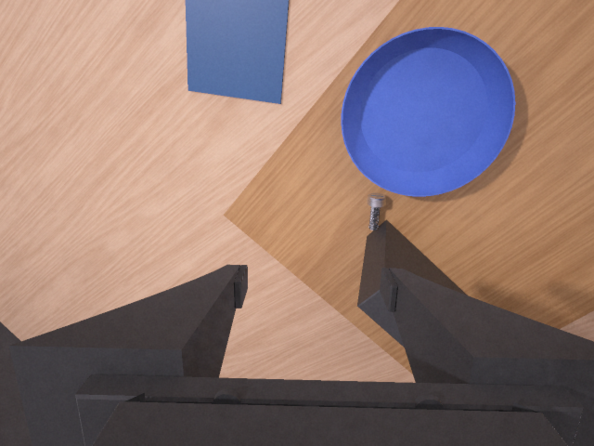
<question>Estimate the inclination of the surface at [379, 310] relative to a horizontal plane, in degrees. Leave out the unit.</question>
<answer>0</answer>
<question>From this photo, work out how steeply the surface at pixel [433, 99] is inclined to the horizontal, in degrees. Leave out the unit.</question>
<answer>0</answer>
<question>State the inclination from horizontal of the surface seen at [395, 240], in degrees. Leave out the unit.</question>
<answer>90</answer>
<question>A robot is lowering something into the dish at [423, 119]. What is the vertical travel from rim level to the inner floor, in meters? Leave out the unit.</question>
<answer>0.02</answer>
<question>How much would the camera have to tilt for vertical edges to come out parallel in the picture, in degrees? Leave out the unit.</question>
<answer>61</answer>
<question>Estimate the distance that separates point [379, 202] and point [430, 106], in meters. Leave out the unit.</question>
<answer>0.08</answer>
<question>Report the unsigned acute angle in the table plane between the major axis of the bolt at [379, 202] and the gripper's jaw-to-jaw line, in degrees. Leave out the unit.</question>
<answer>90</answer>
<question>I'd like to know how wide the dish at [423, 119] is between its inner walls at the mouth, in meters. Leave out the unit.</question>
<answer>0.11</answer>
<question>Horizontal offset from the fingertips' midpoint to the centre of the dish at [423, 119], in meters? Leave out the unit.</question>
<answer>0.05</answer>
